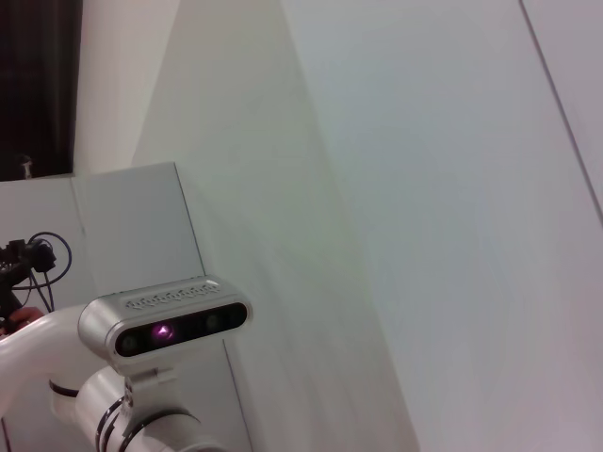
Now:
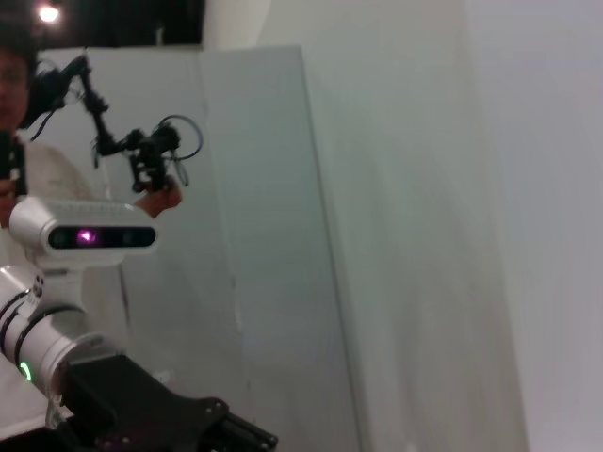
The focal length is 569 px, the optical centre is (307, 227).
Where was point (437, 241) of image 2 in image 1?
[326, 321]
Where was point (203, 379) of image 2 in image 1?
out of view
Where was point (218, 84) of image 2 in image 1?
[95, 205]
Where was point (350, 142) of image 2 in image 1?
[234, 243]
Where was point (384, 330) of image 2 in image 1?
[292, 423]
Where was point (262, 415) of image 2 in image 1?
out of view
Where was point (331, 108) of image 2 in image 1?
[211, 215]
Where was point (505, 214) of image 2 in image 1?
[376, 279]
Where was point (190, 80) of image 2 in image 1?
[66, 205]
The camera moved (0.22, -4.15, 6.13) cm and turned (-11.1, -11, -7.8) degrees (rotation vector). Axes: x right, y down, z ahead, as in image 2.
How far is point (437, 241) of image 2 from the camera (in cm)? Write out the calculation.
Same point in image 1: (326, 321)
Lens distortion: small
Corrected for the turn = (326, 321) rotated by (11.1, 11, 7.8) degrees = (431, 220)
Parallax in y = 220 − 241 = -21 px
Pixels from centre = 220 − 227 = -7 px
Depth = (focal length × move down − pixels from centre × move ahead) ÷ parallax = (569 × (-4.15) − (-7) × 6.13) ÷ (-21) = (-2361.35 − (-42.91)) ÷ (-21) = -2318.44 ÷ (-21) = 110.4 cm
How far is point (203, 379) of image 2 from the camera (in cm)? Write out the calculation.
Same point in image 1: out of view, so can't triangulate
Estimated depth ≈ 178.9 cm
